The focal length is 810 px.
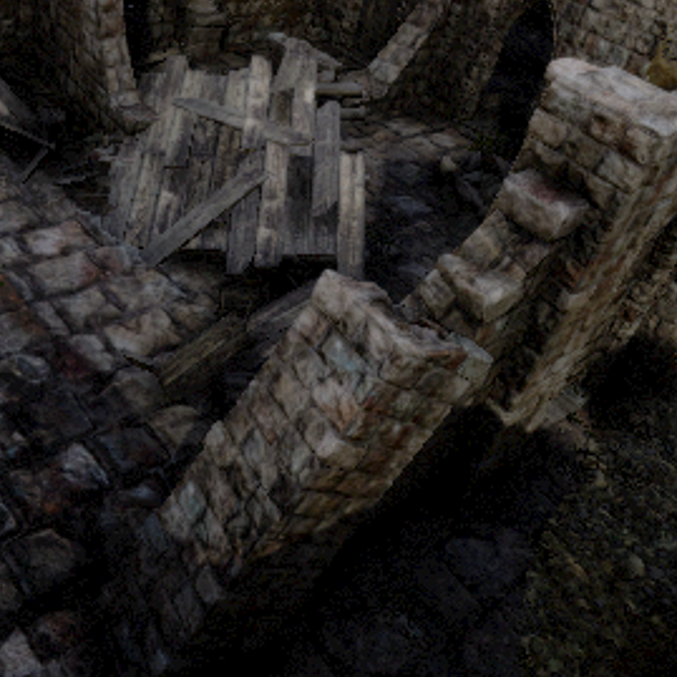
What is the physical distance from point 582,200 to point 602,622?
560 centimetres

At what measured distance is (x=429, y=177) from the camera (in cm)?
1941

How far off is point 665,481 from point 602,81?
7071mm

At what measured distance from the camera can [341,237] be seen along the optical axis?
14795 millimetres

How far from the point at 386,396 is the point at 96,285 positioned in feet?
24.5

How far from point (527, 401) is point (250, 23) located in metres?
16.3

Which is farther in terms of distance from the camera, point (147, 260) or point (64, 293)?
point (147, 260)

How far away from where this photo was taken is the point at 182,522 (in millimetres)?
8723

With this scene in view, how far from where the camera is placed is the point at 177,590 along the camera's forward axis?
8.55m

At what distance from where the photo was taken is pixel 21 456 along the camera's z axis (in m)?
10.5

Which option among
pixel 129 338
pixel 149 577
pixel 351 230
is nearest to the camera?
pixel 149 577

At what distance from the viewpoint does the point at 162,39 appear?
20932 mm

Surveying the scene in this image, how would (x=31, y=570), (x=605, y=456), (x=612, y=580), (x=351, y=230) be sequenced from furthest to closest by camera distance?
(x=351, y=230), (x=605, y=456), (x=612, y=580), (x=31, y=570)

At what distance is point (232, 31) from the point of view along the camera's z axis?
22.5 m

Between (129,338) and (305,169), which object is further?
(305,169)

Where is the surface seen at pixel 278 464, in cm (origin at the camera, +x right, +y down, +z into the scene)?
(-64, 119, 808)

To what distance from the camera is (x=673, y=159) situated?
8.93 metres

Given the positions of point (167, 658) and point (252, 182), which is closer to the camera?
point (167, 658)

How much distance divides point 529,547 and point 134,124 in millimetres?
10619

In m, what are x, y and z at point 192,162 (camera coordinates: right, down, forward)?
(-2.99, -3.58, 15.72)

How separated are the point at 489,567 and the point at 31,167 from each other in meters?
10.9

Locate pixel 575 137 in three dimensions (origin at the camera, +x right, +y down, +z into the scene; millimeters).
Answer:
(2485, -2202, 8860)

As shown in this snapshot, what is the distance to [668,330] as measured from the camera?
46.2 feet
